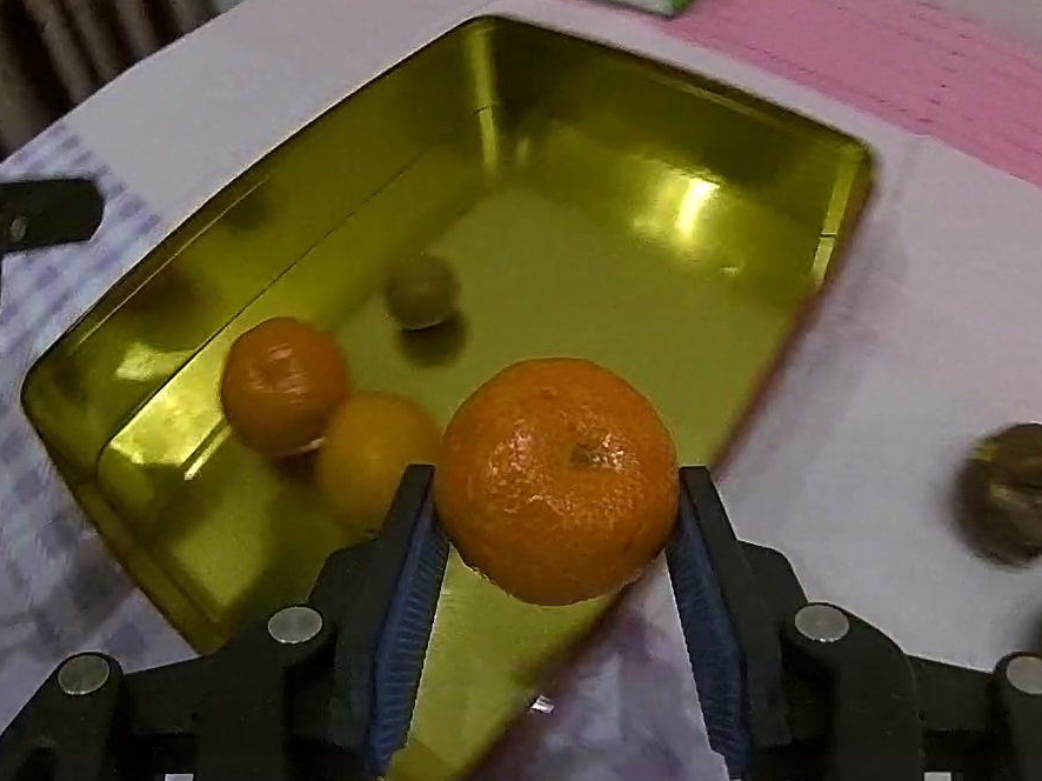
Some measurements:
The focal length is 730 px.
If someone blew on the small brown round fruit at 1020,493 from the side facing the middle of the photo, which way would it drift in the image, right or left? right
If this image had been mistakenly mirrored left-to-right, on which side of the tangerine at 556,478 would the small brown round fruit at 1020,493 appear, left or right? left
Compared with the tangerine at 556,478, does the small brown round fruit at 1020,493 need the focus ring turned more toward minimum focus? no
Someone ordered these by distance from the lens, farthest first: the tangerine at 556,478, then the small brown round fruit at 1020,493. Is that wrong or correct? wrong
